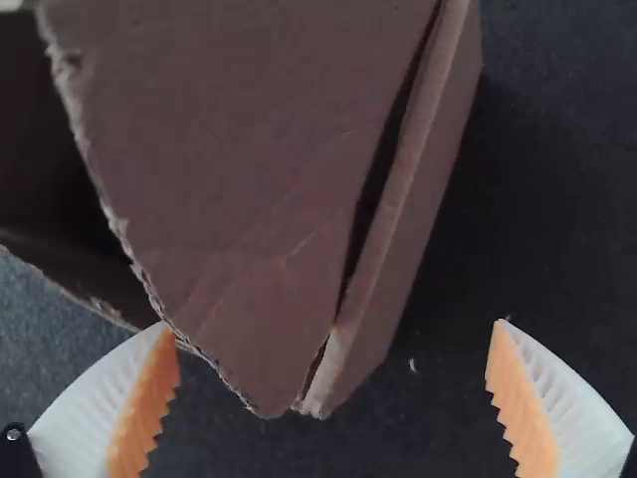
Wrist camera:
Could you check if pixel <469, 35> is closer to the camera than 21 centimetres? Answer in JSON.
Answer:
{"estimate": true}
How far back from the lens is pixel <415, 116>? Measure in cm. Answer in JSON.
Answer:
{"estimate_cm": 12.9}
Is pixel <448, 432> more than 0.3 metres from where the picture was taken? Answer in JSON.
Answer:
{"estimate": false}
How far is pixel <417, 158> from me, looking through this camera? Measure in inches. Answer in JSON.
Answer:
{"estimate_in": 5.1}
